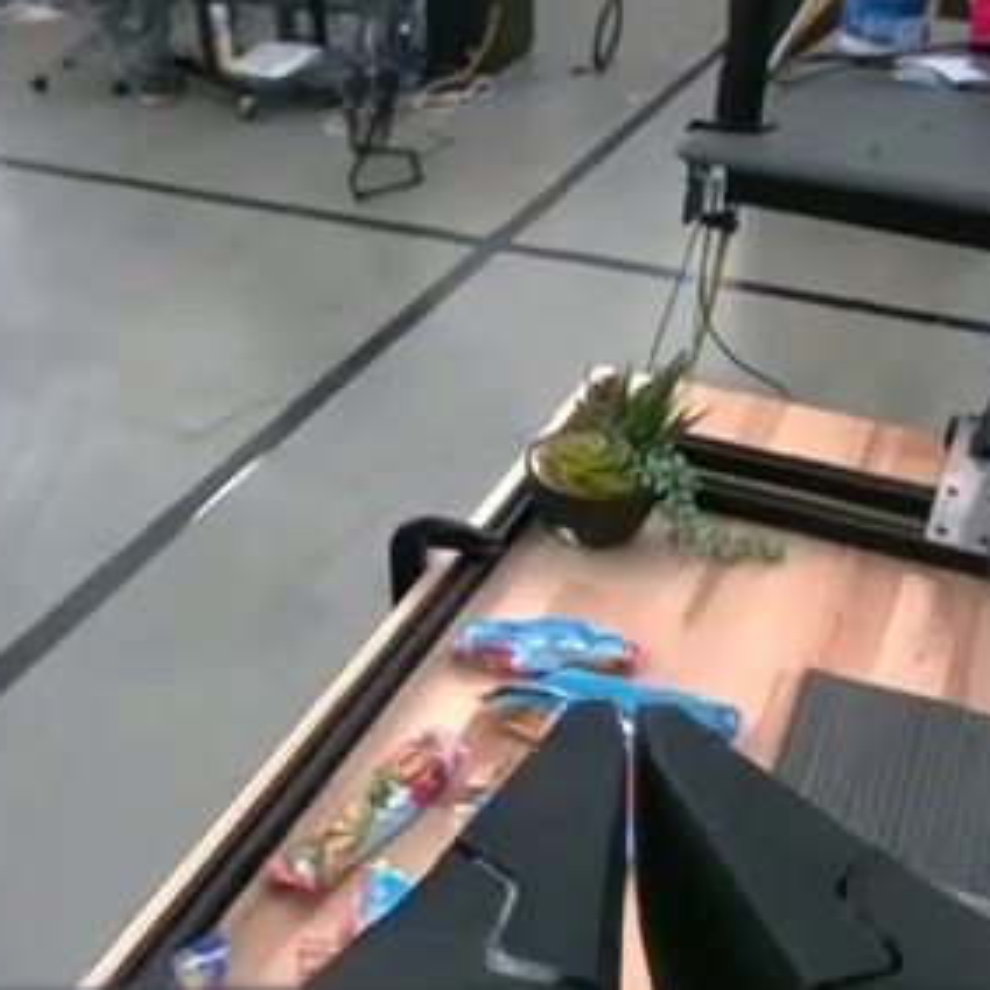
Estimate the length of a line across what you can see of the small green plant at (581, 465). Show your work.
Actual size ≈ 7.0 cm
Edge pixels: (536, 465), (634, 465)
Apparent size = 634 - 536 = 98 px
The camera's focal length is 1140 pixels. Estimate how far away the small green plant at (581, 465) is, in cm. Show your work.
Depth = focal length × actual size / apparent size = 1140 × 7.0 / 98 = 81.4 cm
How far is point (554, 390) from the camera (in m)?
2.650
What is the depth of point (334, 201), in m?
3.591
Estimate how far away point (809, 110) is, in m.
1.173
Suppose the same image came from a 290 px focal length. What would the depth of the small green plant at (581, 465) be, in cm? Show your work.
Depth = focal length × actual size / apparent size = 290 × 7.0 / 98 = 20.7 cm
